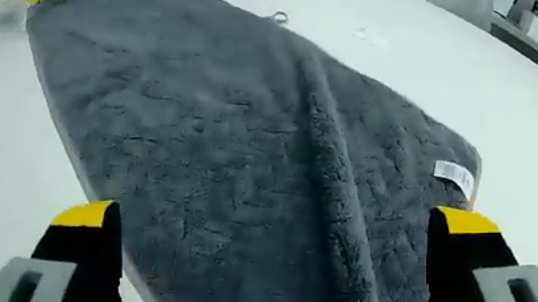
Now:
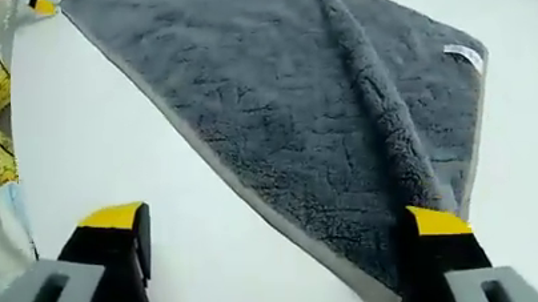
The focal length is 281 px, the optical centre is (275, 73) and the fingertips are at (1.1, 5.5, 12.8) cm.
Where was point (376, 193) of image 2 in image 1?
out of view
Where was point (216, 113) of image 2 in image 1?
[149, 235]
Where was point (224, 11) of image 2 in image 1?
[188, 75]
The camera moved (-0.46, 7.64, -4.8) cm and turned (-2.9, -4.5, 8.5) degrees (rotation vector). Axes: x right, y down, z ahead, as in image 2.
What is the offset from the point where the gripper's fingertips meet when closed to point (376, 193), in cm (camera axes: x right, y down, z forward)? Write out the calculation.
In image 1: out of view, so can't triangulate
Estimated depth ≈ 13.8 cm
Right of the camera ≈ 5.5 cm
Down from the camera ≈ 6.7 cm
Offset = (right, down, depth) − fingertips = (5.5, 6.7, 13.8) − (1.1, 5.5, 12.8) = (4.4, 1.2, 1.0) cm
Between the fingers? maybe
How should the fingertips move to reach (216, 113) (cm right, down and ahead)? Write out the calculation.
In image 1: (149, 235)
Lens distortion: too large to triangulate
Estimated depth ≈ 19.6 cm
Right of the camera = (x − centre x) × depth ÷ focal length = (216 − 275) × 19.6 ÷ 281 = -4.1 cm
Down from the camera = (y − centre y) × depth ÷ focal length = (113 − 73) × 19.6 ÷ 281 = 2.8 cm
Offset = (right, down, depth) − fingertips = (-4.1, 2.8, 19.6) − (1.1, 5.5, 12.8) = (-5.2, -2.7, 6.8) cm
Between the fingers? no
